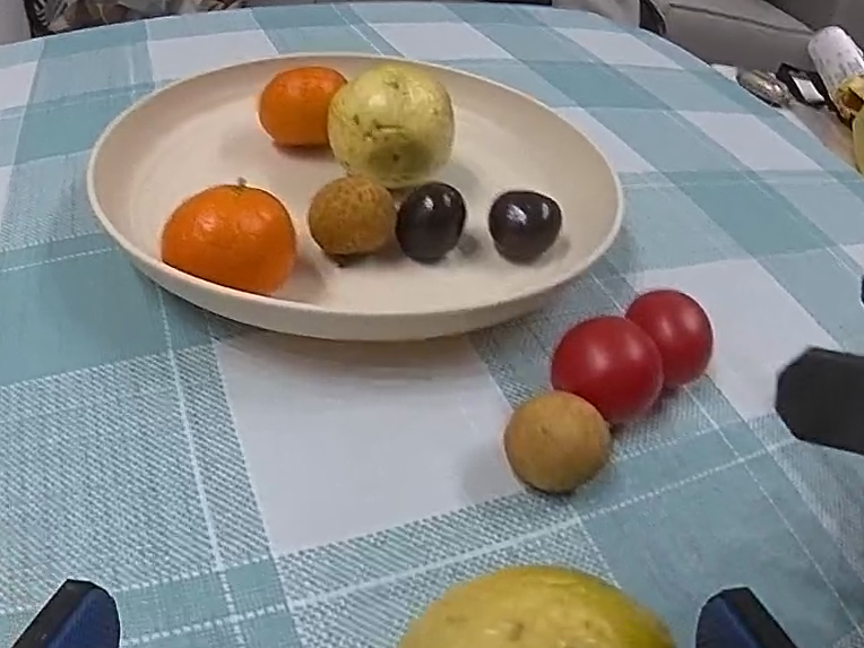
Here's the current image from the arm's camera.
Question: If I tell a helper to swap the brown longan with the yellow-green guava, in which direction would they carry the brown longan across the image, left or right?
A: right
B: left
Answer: B

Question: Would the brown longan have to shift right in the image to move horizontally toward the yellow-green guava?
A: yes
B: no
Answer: B

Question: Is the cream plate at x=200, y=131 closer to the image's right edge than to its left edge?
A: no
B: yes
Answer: A

